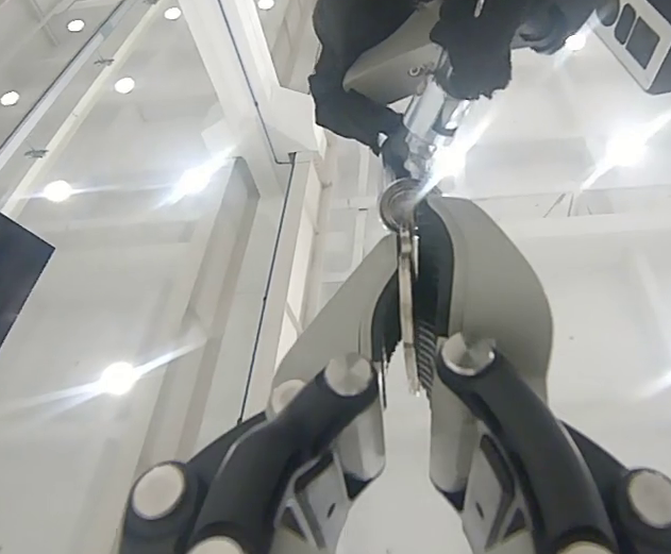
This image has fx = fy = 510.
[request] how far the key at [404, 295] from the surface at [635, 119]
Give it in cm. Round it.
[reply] 466
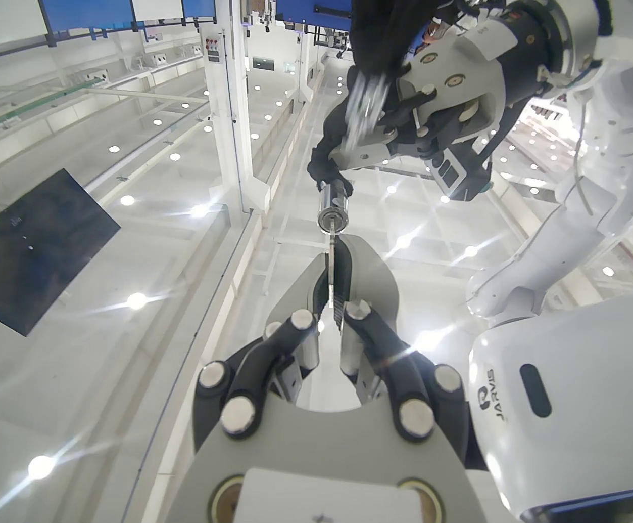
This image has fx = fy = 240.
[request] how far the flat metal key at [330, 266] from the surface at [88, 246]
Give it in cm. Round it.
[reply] 372
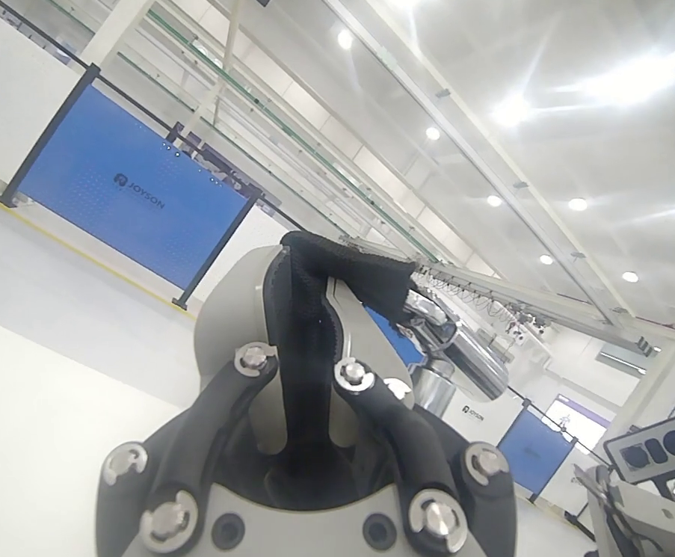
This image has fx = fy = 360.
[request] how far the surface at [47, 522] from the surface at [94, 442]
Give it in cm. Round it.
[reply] 11
